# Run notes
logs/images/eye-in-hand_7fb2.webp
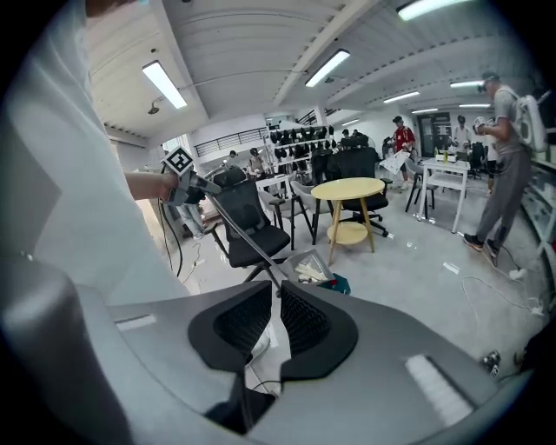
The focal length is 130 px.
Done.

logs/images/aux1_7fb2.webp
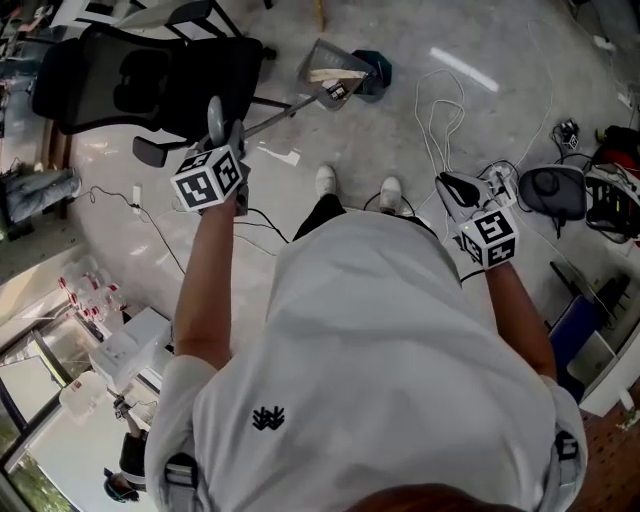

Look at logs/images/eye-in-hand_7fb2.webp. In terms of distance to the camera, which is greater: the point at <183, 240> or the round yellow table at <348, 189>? point at <183, 240>
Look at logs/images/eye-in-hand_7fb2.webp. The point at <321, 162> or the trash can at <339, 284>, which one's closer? trash can at <339, 284>
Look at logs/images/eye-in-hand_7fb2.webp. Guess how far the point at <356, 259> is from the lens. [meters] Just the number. 1.15
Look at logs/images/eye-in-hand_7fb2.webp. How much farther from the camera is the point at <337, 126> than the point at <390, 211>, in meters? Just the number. 3.76
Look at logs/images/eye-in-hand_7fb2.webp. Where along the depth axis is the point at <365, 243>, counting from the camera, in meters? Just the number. 1.29
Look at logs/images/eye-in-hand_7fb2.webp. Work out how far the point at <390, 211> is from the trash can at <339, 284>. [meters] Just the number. 1.71
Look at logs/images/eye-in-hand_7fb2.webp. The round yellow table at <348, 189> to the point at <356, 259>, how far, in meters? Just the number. 0.71
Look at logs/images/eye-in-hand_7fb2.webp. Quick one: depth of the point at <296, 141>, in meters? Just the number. 3.15
